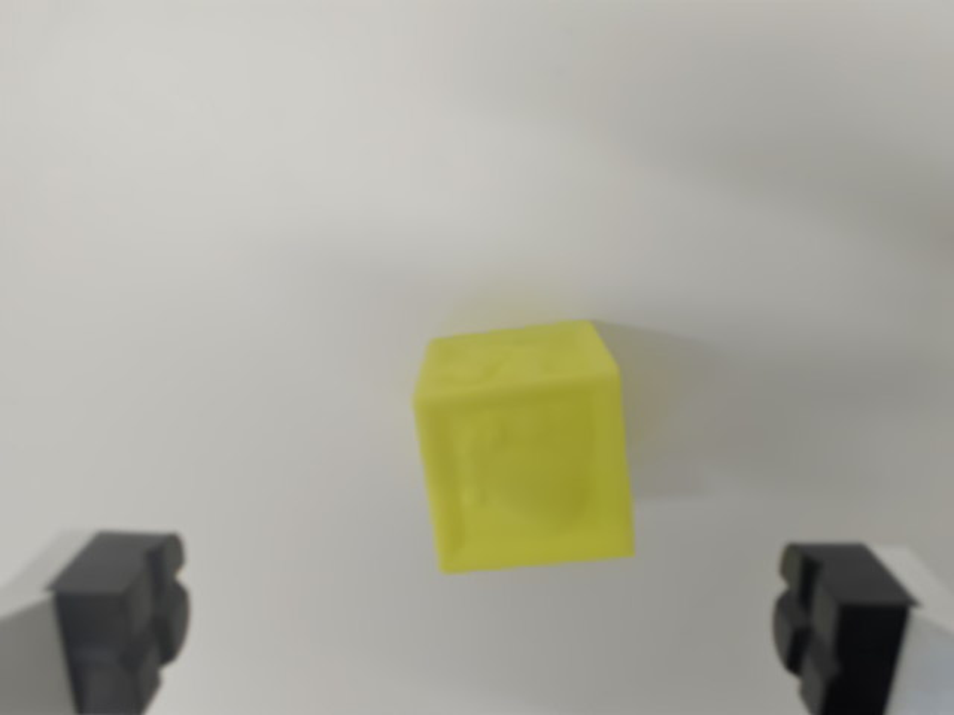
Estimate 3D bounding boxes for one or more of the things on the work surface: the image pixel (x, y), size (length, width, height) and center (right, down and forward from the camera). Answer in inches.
yellow cube: [520, 431]; [2.2, 2.1, 2.0]; [0.5, 0.9, 8.8] in

